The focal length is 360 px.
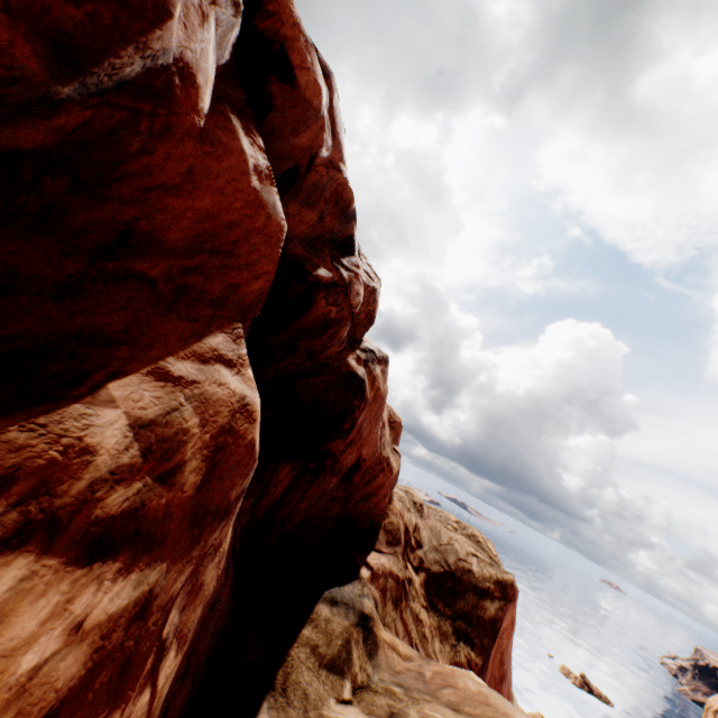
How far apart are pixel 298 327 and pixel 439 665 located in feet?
28.6

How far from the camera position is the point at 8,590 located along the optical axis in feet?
7.34

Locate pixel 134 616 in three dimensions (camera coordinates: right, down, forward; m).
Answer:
(-1.96, 2.24, 3.13)

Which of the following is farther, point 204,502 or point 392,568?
point 392,568

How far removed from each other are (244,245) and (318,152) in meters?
3.11

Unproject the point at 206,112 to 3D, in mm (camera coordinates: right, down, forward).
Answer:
(-1641, -2658, 3875)

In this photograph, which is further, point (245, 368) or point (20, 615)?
point (245, 368)

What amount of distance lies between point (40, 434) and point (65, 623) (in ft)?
4.33

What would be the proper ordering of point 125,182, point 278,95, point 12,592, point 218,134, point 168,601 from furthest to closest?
point 278,95 > point 218,134 > point 168,601 > point 125,182 > point 12,592

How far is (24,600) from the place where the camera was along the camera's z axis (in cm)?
229

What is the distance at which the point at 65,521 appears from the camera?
2615mm

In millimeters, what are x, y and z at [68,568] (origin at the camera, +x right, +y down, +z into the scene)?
(-2087, 1506, 2584)

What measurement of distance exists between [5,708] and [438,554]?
16033 mm

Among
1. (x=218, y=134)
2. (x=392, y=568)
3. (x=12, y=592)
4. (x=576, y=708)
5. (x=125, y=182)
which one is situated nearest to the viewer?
(x=12, y=592)

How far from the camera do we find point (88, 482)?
110 inches

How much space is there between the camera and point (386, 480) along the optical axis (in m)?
12.7

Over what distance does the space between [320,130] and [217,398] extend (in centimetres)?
531

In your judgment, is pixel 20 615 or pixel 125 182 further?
pixel 125 182

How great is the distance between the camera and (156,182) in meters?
3.70

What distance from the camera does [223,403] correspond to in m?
4.49

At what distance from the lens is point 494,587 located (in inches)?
585

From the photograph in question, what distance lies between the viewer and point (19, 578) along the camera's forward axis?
2.31 m

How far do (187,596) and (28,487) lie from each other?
2.75 meters
